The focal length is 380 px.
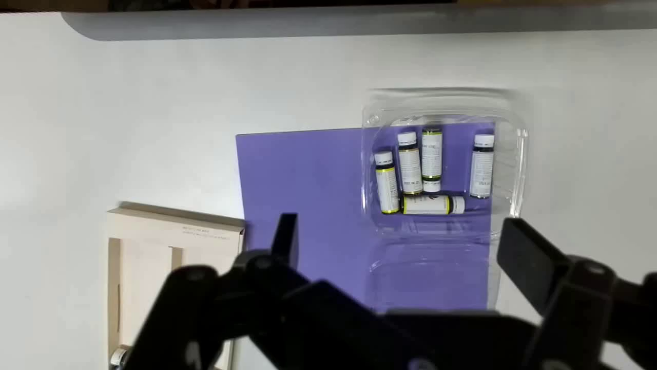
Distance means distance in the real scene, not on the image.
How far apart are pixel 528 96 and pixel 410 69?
5.83 inches

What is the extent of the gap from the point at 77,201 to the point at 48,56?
188 millimetres

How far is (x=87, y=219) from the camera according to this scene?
52.3 cm

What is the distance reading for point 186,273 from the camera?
10.6 centimetres

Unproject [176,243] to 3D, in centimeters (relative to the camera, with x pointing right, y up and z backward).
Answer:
(-20.4, -7.6, -49.9)

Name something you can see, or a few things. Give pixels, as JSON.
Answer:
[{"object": "clear container", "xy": [522, 172]}]

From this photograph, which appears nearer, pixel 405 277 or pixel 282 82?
pixel 282 82

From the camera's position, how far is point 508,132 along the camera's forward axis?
1.550 ft

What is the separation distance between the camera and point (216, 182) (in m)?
0.503

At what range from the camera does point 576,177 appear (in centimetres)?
48.4

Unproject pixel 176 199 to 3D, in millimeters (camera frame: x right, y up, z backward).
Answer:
(-209, -17, -510)

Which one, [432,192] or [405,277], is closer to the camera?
[432,192]

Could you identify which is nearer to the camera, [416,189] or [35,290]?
[416,189]

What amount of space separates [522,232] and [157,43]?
1.550 ft

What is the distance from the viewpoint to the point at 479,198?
1.543ft

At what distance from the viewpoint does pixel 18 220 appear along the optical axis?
0.527 metres

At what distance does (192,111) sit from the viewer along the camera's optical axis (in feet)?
1.581

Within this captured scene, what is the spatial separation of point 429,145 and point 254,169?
0.225 metres
